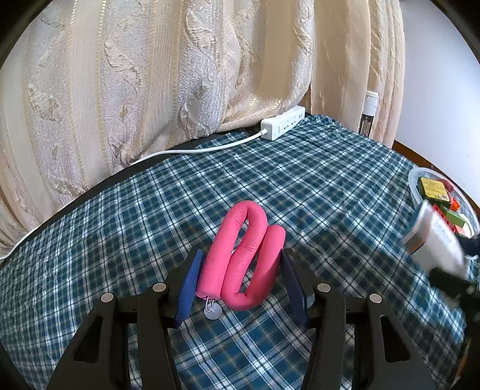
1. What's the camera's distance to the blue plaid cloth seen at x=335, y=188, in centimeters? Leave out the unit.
25.5
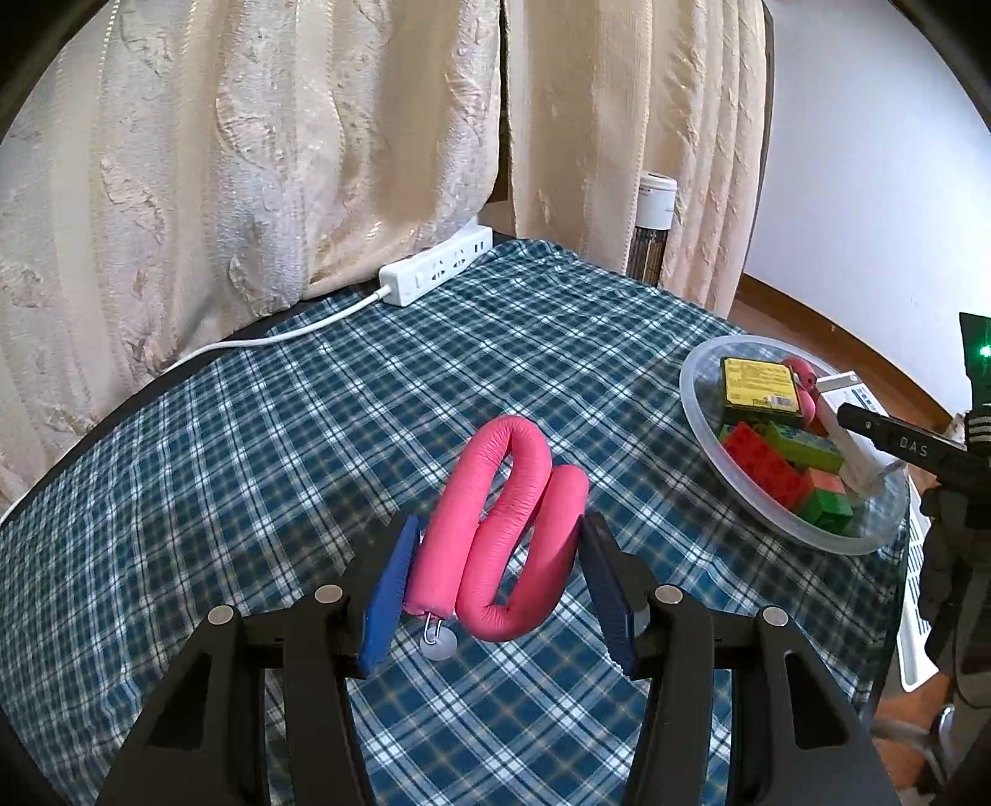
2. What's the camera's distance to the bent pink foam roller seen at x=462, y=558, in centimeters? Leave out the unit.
10.6
